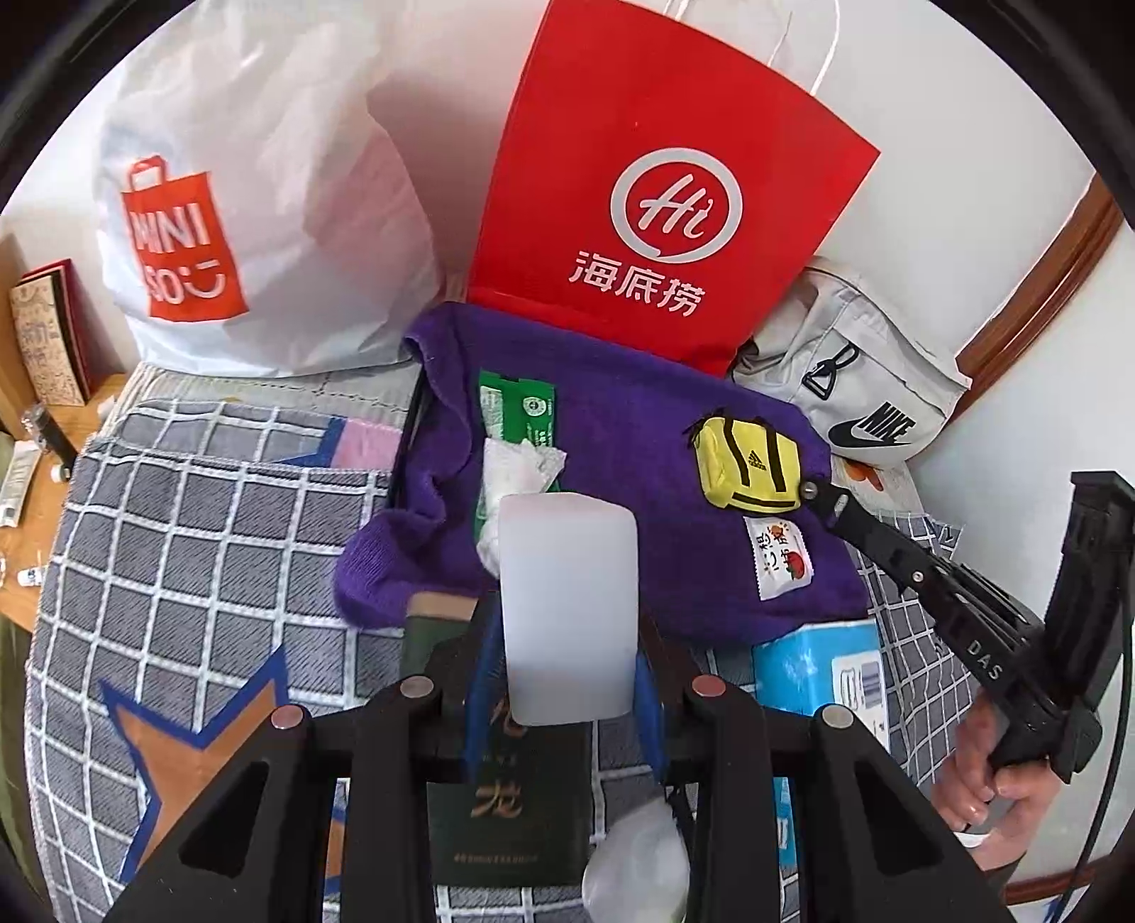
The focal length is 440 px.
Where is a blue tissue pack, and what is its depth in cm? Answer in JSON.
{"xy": [814, 668], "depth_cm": 20.9}
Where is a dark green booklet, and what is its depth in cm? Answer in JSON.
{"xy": [518, 825], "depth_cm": 12.7}
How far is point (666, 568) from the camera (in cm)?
27.2
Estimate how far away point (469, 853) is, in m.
0.12
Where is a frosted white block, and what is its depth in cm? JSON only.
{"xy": [569, 549], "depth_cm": 9.5}
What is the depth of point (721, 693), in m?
0.07
